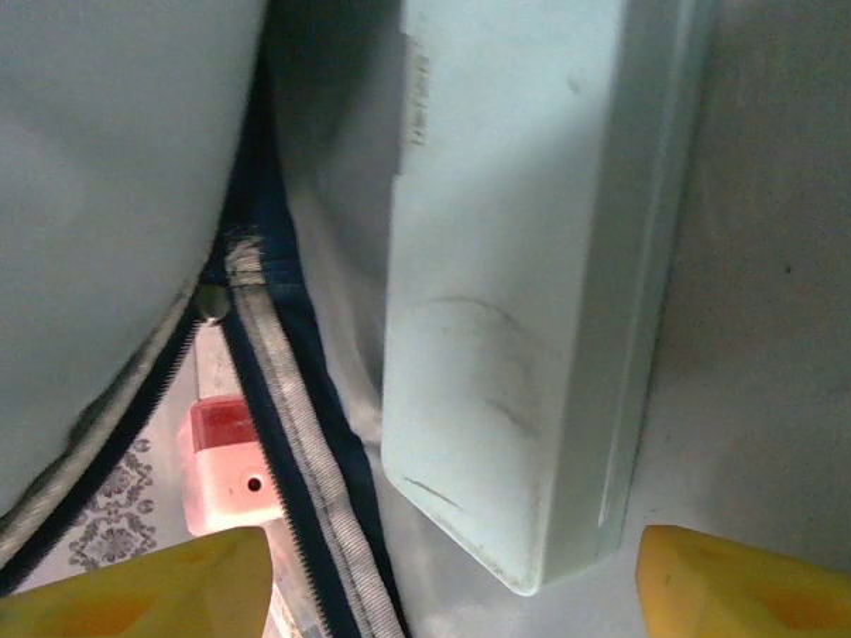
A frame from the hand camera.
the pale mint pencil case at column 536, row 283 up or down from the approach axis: up
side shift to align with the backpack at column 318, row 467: 39 mm to the left
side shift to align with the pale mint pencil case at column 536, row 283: 13 mm to the right
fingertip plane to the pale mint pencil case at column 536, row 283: 18 mm
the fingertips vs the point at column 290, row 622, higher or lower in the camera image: higher
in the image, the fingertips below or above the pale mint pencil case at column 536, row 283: below
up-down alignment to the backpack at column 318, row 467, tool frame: 30 mm down
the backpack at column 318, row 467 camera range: 161 mm
